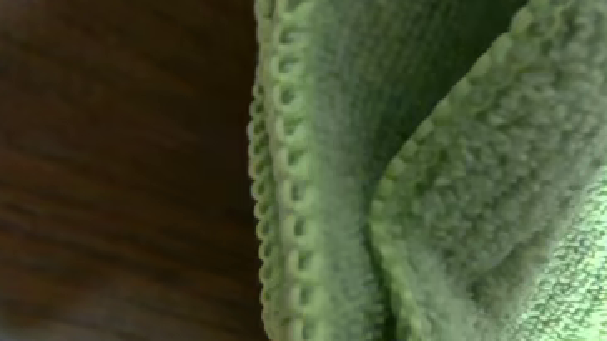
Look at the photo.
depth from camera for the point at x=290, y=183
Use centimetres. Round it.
7 cm
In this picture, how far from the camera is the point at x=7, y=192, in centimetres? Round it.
8 cm
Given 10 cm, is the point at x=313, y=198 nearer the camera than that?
yep
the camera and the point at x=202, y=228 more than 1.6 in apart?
yep
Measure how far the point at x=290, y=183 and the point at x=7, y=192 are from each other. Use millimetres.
44 mm
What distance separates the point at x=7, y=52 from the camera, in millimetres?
78 mm
